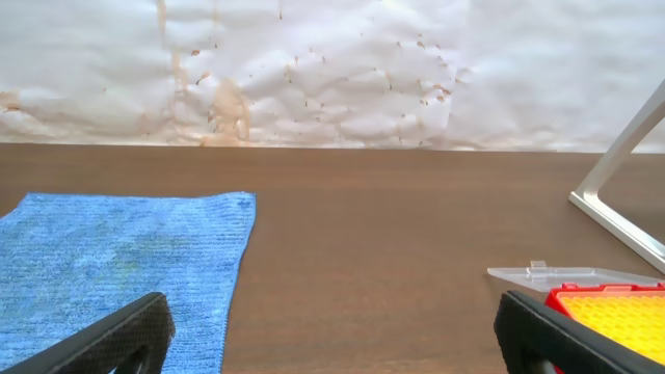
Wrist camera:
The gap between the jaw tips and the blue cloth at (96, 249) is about 35.9 centimetres.
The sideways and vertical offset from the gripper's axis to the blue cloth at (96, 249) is 25.9 centimetres to the left and 14.4 centimetres down.
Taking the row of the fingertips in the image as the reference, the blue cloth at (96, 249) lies above it.
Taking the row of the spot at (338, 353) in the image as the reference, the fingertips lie above it.
